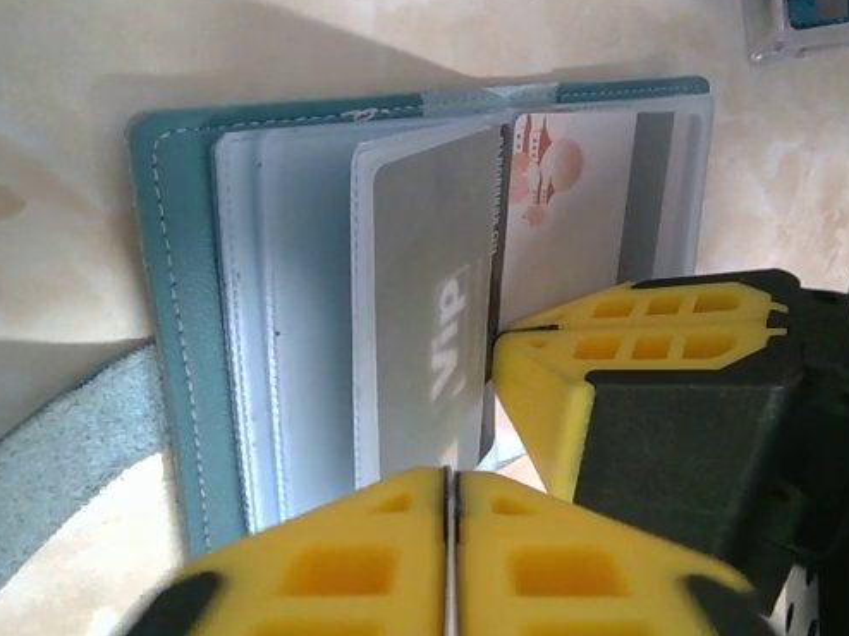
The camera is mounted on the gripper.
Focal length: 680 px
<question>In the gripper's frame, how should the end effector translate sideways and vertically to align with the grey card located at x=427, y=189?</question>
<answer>0.5 centimeters to the left; 2.8 centimeters up</answer>
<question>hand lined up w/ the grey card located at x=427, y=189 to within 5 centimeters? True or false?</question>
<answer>True</answer>
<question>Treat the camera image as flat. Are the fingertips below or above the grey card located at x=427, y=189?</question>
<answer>Below</answer>
